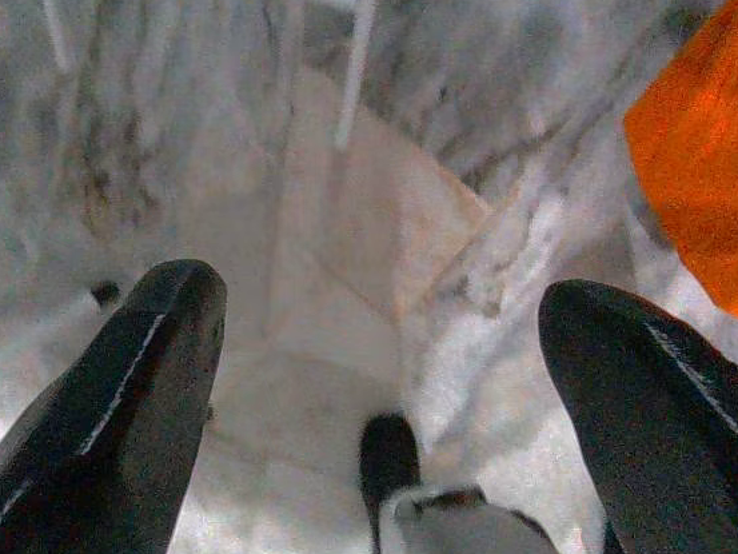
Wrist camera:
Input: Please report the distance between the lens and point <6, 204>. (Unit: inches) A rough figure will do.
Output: That's 26 in.
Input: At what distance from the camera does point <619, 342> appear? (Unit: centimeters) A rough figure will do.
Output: Roughly 8 cm from the viewpoint.
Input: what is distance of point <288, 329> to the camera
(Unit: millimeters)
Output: Close to 659 mm.
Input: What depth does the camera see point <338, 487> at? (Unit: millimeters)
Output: Maybe 629 mm.
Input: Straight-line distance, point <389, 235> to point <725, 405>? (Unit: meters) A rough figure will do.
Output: roughly 0.62 m
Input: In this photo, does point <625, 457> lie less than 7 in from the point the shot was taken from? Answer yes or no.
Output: yes
